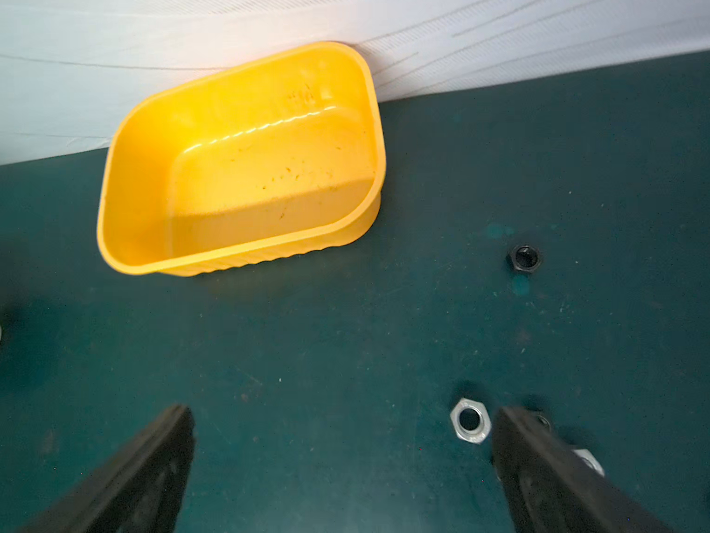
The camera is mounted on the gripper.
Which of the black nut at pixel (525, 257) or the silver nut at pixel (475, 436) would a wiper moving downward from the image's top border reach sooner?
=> The black nut
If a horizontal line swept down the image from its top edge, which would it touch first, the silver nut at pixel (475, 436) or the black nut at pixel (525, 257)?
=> The black nut
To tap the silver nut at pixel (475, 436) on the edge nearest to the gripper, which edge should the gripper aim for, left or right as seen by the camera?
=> Left
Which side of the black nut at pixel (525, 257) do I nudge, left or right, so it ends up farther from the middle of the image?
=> Left
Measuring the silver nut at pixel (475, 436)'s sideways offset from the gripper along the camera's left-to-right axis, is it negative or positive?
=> Positive
